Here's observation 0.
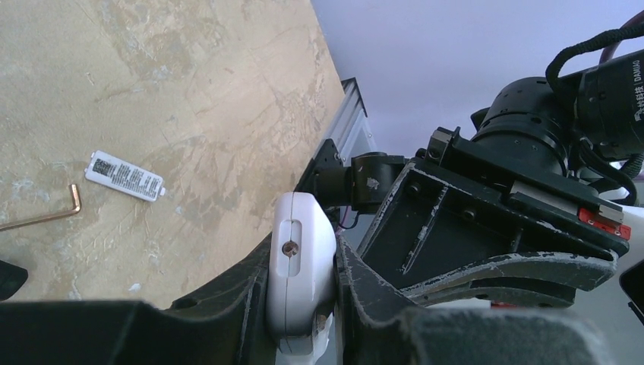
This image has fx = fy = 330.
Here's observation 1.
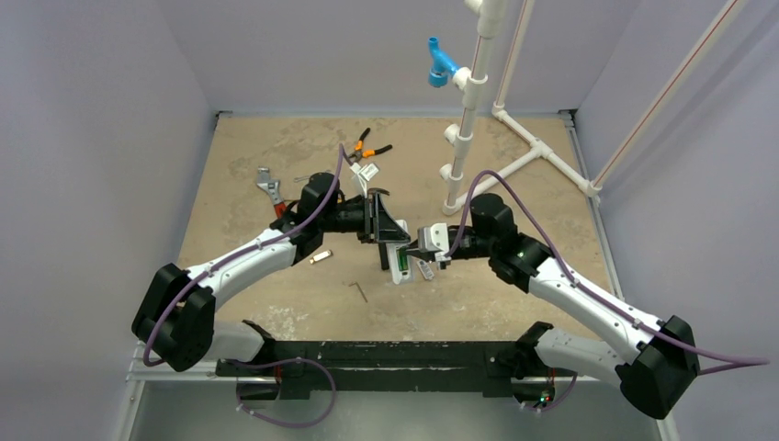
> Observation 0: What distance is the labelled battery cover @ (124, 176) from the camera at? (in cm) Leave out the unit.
26.4
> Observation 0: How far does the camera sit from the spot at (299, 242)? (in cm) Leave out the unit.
10.1
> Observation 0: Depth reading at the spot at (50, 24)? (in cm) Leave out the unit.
22.9
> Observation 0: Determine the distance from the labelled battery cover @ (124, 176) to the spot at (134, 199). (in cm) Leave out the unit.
2.2
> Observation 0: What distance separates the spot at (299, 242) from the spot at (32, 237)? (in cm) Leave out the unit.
21.6
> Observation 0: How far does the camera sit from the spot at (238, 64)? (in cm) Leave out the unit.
39.8
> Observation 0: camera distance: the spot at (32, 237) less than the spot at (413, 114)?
yes
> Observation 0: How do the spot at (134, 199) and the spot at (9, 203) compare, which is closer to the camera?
spot at (9, 203)
